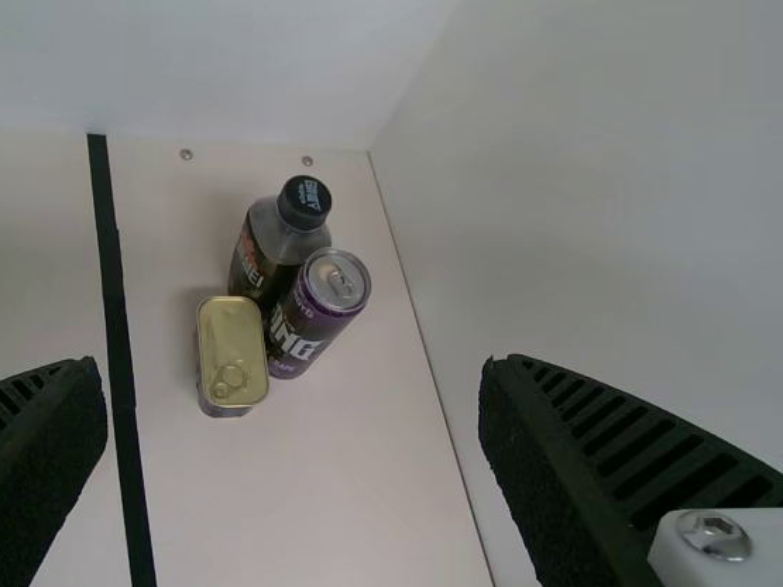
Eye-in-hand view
width check, the can at column 333, row 287 vs 26 millimeters: is it wider
Return a boolean. true
